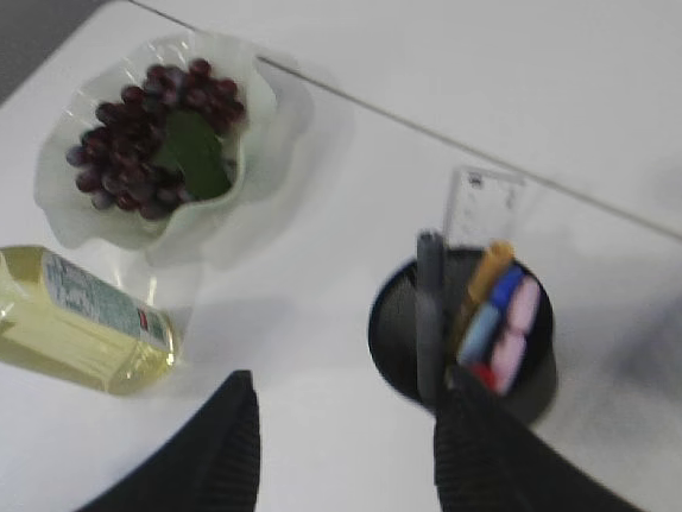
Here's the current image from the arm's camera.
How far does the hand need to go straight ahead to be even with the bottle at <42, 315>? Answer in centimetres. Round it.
19

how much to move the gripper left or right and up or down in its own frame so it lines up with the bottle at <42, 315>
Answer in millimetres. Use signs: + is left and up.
[165, -90]

